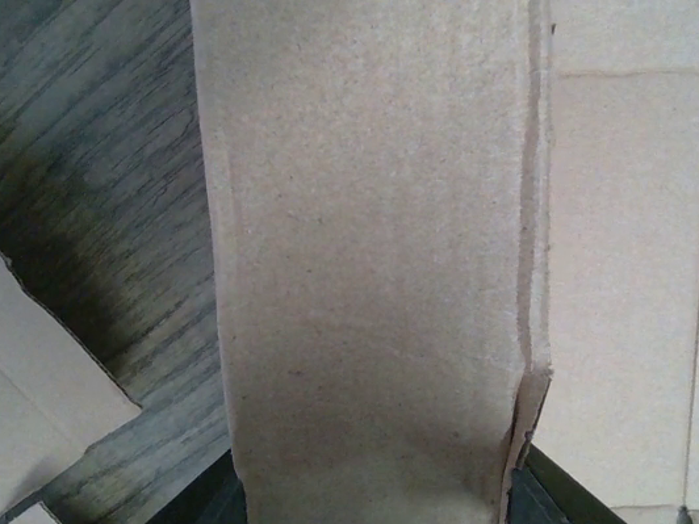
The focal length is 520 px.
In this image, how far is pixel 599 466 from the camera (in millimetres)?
202

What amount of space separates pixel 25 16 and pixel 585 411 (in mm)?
251

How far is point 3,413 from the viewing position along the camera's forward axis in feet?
0.672

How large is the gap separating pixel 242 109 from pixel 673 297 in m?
0.188

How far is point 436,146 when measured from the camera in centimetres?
6.7

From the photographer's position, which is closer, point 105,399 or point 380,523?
point 380,523

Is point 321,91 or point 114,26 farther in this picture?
point 114,26

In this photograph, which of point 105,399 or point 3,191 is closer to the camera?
point 105,399

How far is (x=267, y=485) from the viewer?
0.076m

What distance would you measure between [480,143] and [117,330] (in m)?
0.175

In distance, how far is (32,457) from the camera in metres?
0.207

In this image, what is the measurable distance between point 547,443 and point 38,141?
0.735ft

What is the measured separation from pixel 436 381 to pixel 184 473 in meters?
0.171

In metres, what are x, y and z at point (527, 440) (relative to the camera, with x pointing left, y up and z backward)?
(-0.028, -0.028, -0.077)

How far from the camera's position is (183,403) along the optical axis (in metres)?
0.204

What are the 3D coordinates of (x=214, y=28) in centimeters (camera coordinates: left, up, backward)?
(1.7, 2.9, -6.5)

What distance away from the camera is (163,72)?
0.608 ft

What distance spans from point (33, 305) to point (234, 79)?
13.2cm

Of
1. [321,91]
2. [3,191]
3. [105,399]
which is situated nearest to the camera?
[321,91]

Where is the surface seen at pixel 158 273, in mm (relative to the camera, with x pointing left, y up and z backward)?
(71, -5, -196)

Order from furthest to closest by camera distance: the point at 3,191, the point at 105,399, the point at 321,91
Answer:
the point at 3,191
the point at 105,399
the point at 321,91

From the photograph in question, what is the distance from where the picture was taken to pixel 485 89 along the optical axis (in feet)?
0.217

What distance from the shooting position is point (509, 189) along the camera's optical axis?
6.9 centimetres
